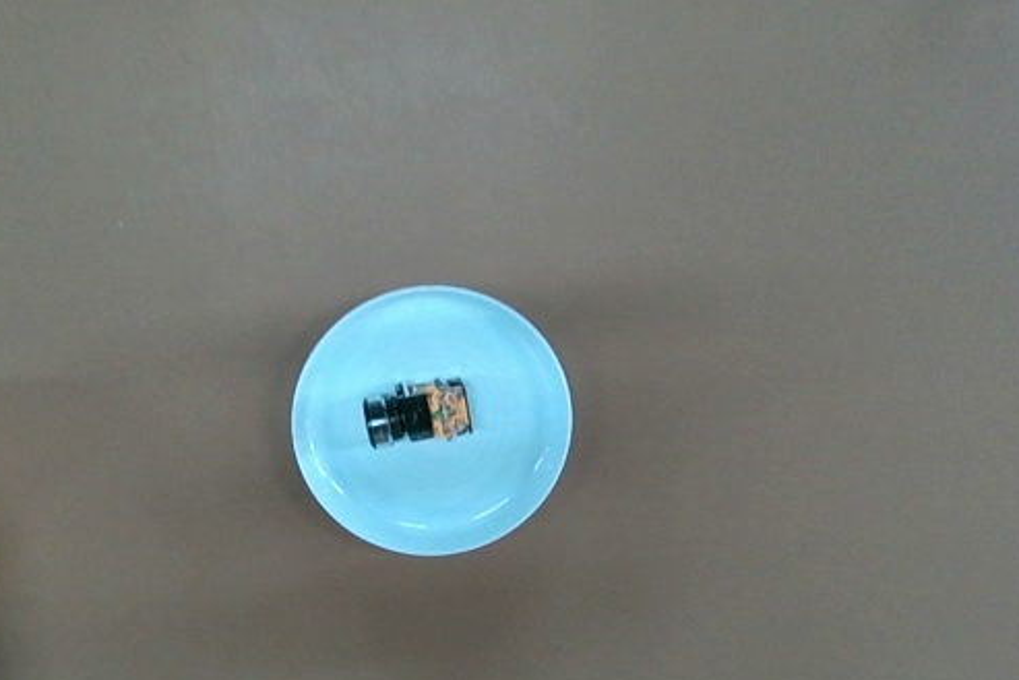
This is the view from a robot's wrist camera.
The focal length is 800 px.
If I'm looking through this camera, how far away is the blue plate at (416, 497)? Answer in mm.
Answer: 559
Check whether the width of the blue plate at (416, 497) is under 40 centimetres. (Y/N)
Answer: Y
